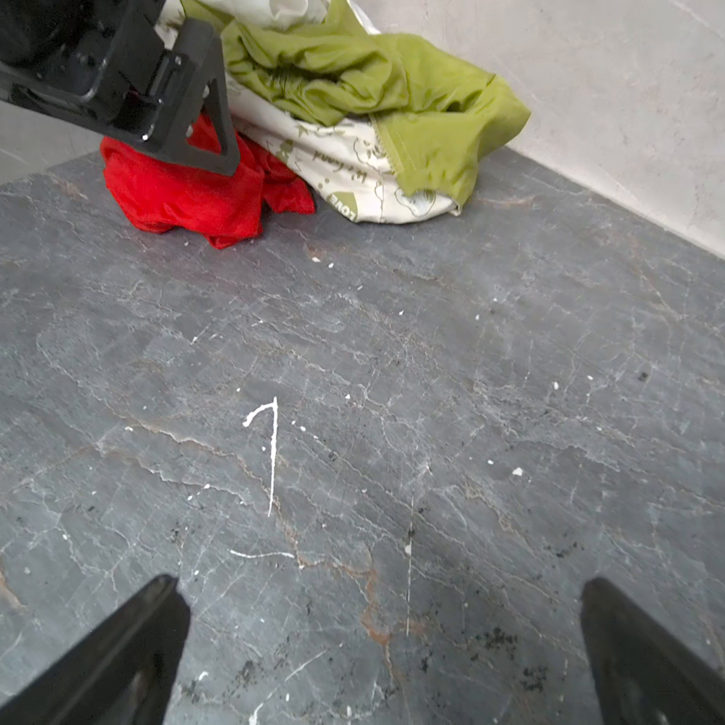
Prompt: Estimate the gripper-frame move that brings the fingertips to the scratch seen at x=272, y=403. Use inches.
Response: left by 2.6, down by 2.0, forward by 6.2

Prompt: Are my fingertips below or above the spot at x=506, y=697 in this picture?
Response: above

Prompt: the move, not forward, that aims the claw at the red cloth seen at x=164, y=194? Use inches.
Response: left by 6.3, up by 2.2

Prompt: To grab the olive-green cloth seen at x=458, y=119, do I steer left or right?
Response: right

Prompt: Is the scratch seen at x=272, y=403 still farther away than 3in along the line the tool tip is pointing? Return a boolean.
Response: true

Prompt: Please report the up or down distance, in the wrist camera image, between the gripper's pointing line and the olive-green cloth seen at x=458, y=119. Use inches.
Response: up by 4.1

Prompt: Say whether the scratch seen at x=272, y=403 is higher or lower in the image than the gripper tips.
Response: higher

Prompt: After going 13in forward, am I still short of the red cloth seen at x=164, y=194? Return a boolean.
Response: false

